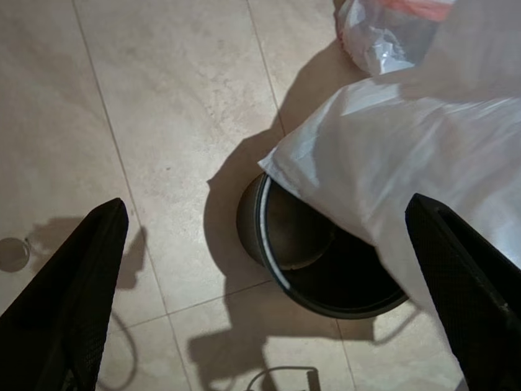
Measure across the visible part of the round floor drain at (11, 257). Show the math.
Real size ≈ 5.8 cm
Edge pixels: (11, 238), (11, 272)
Apparent size = 272 - 238 = 34 px
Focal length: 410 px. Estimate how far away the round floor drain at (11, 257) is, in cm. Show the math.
Distance from the camera = focal length × real size / apparent size = 410 × 5.8 / 34 = 69.9 cm
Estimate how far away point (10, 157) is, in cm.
68.8
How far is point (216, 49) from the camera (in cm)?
73.7
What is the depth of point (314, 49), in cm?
77.0
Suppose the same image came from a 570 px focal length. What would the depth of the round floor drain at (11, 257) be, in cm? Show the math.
Distance from the camera = focal length × real size / apparent size = 570 × 5.8 / 34 = 97.2 cm
